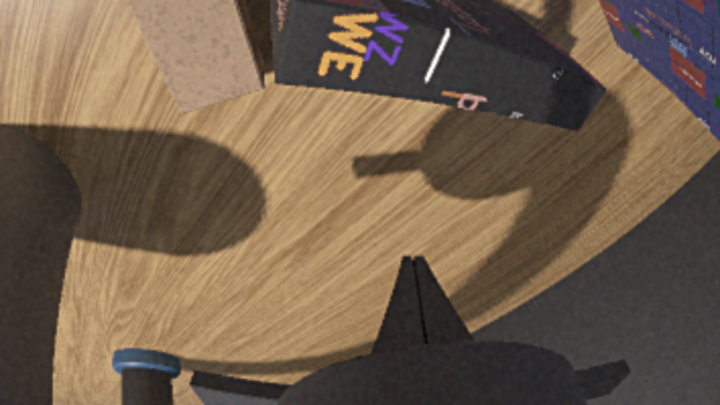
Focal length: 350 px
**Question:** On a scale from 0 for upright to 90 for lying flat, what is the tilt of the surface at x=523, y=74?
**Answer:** 90 degrees

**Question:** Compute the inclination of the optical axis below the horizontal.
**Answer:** 37 degrees

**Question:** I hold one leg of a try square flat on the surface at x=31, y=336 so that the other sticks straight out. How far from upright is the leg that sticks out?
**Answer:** 89 degrees

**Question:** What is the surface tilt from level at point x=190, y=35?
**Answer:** 0 degrees

